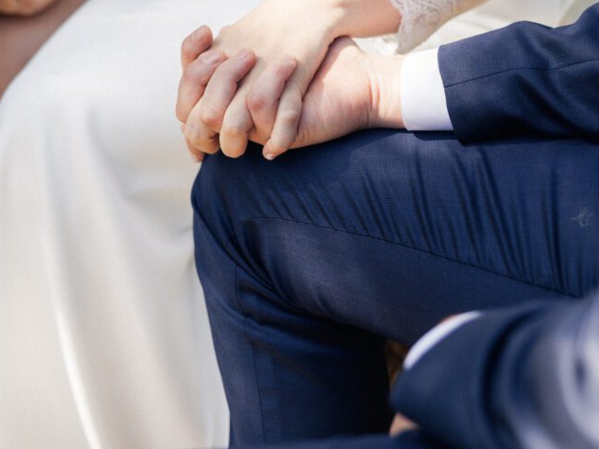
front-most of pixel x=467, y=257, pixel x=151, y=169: Pixel x=467, y=257
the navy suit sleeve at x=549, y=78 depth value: 1.40 m
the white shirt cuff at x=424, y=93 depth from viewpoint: 1.42 m
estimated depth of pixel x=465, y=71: 1.42 m
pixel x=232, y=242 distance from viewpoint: 1.43 m
